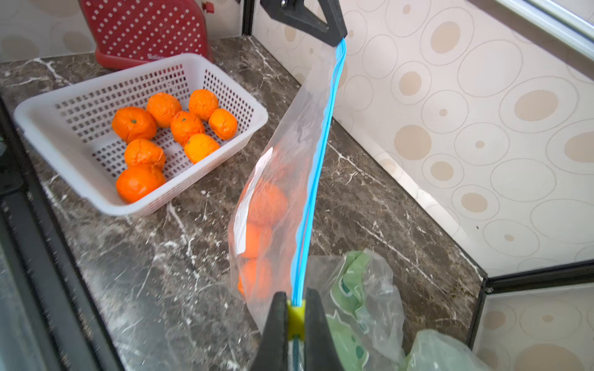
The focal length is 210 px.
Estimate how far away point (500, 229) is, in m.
0.552
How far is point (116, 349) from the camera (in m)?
0.300
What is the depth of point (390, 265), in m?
0.506
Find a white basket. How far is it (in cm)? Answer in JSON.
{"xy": [65, 119], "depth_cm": 37.2}
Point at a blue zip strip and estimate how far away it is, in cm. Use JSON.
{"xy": [298, 299], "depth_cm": 8.6}
